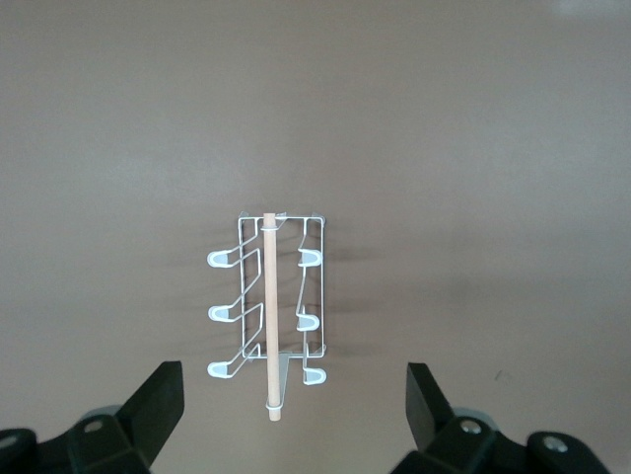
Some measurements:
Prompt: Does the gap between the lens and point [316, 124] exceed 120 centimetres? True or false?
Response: False.

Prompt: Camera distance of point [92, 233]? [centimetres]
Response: It's roughly 60.4 centimetres from the lens.

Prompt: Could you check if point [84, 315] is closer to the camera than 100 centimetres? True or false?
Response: True.

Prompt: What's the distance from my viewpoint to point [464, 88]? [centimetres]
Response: It's roughly 58.4 centimetres from the lens.

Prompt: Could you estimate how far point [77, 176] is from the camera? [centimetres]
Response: 59.3 centimetres.

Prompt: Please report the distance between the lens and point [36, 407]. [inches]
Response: About 25.0 inches from the camera.

